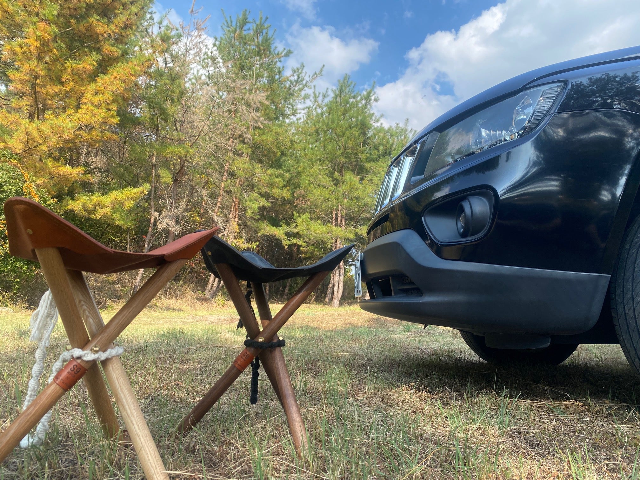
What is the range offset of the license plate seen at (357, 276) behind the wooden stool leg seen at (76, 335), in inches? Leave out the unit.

34

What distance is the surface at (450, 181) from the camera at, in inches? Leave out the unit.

42

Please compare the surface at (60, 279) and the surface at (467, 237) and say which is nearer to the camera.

surface at (60, 279)

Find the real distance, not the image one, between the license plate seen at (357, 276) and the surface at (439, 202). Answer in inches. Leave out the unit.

23

